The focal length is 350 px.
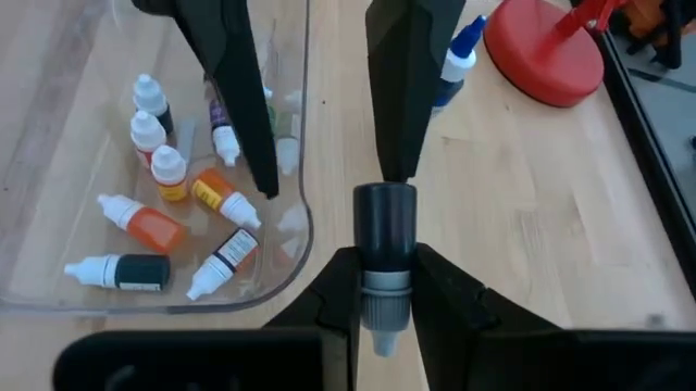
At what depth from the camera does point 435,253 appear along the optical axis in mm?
94

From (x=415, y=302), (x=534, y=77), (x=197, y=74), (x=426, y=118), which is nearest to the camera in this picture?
(x=415, y=302)

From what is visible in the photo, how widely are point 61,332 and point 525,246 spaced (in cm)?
33.6

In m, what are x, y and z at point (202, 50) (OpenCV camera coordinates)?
(-0.039, -0.039, 0.092)

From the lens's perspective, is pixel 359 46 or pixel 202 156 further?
pixel 359 46

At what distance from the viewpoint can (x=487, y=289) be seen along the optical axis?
0.074 meters

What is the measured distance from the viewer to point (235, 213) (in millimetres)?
228

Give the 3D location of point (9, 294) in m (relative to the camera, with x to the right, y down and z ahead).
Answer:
(-0.188, 0.054, 0.191)

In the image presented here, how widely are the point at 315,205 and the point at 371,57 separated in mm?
146

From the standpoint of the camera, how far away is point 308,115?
0.296 meters

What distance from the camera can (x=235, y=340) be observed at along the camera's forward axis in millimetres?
34

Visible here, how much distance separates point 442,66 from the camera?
110 millimetres

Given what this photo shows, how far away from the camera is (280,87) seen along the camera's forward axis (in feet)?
0.981

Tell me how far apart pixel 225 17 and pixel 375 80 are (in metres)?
0.058

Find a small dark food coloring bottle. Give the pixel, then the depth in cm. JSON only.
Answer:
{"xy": [385, 223], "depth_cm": 10.5}

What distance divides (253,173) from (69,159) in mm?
200

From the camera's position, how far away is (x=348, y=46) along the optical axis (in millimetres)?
342

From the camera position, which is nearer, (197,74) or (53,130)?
(53,130)

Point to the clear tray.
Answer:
(305, 217)
